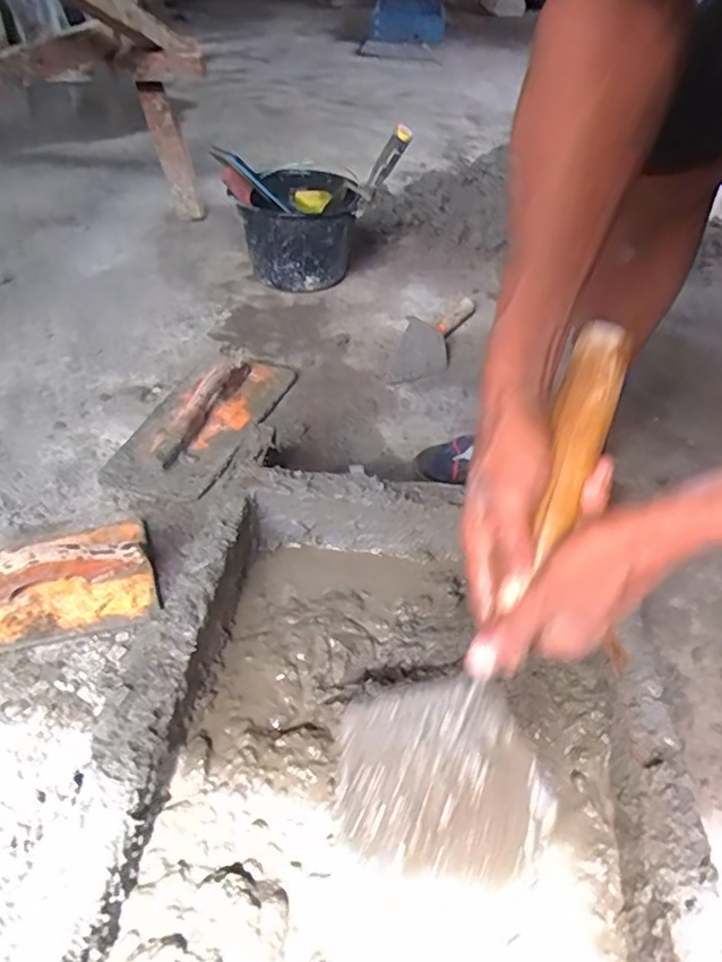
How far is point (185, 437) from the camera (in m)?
0.91
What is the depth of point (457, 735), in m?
0.35
